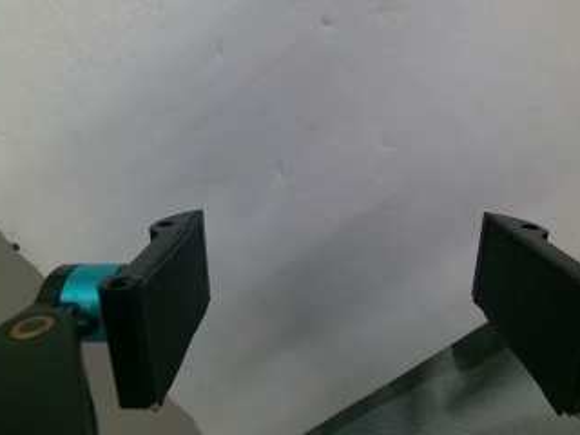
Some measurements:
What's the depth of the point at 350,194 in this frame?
about 14.6 centimetres
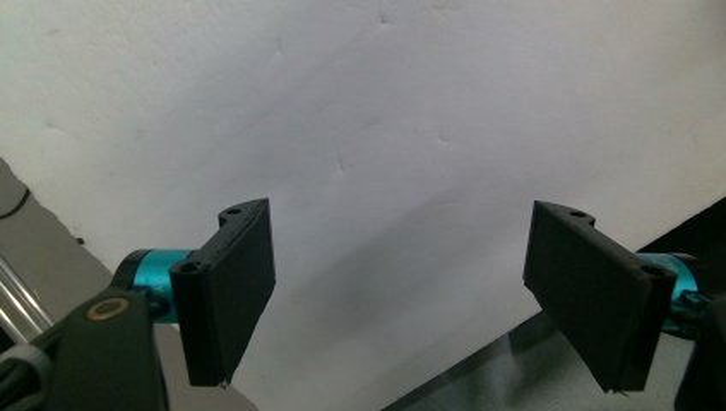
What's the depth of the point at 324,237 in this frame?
about 14.7 centimetres
